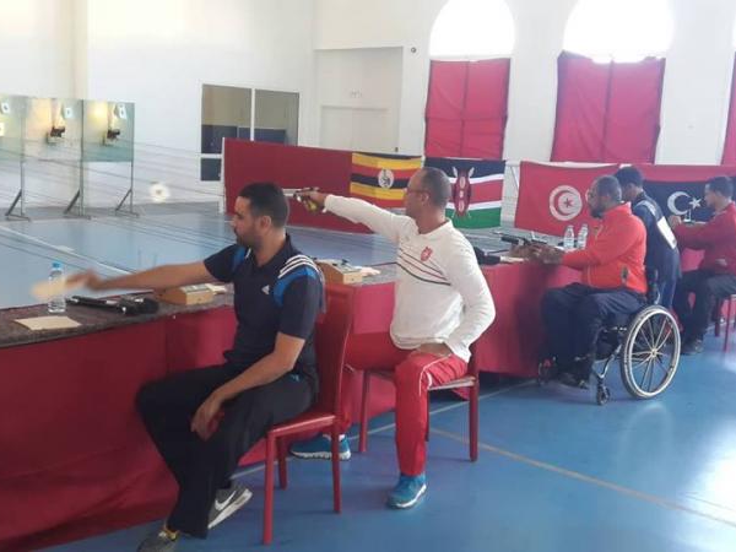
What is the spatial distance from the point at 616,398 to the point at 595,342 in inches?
14.6

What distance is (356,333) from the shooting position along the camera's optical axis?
3774mm

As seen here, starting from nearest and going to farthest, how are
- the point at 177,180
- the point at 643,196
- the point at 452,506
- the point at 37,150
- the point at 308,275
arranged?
the point at 308,275 < the point at 452,506 < the point at 643,196 < the point at 37,150 < the point at 177,180

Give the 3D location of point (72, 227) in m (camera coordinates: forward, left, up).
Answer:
(9.63, 3.36, 0.55)

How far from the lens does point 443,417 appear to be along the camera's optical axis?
4154 millimetres

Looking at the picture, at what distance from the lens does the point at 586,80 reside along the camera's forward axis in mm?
12068

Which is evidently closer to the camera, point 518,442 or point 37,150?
point 518,442

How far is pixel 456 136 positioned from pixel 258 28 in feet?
12.1

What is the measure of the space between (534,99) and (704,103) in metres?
2.36

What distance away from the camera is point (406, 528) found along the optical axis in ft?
9.67

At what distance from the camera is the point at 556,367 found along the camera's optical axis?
4654 mm

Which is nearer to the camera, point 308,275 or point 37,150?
point 308,275

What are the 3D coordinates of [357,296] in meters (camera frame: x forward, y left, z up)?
(3.77, 0.05, -0.09)

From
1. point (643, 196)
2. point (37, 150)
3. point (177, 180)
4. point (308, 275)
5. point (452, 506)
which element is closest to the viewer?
point (308, 275)

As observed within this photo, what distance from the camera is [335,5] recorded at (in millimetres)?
14374

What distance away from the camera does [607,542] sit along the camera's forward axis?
2.95m

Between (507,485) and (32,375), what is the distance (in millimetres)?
1828

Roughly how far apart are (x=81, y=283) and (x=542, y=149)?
1050cm

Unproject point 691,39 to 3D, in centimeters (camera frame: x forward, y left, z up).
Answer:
(1121, -412, 302)

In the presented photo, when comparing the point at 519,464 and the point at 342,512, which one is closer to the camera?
the point at 342,512

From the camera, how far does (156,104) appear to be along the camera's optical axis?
12632 mm

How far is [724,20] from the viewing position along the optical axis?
10946mm

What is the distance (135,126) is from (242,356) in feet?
33.9
